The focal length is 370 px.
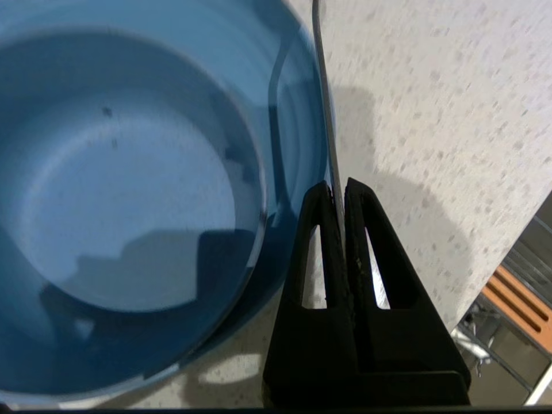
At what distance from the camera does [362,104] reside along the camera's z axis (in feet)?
0.608

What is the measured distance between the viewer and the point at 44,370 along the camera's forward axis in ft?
0.458

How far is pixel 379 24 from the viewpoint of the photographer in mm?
195

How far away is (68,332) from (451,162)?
7.36 inches

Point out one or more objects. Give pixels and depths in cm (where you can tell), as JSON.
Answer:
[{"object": "pale blue deep bowl", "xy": [101, 202], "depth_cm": 17.4}, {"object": "silver spoon", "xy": [324, 85]}]

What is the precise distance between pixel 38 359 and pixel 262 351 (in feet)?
0.280

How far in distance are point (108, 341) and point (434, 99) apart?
0.617ft

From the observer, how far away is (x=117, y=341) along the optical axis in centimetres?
15.7

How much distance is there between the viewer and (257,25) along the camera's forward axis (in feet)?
0.559

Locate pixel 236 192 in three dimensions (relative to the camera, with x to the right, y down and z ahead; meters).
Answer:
(-0.018, -0.006, 0.170)

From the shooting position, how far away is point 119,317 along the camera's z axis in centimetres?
16.6

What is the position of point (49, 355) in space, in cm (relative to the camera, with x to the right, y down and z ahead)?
(-8.5, 5.6, 14.7)

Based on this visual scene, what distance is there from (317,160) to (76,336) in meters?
0.124

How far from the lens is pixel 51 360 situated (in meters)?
0.144

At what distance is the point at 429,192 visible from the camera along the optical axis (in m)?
0.175
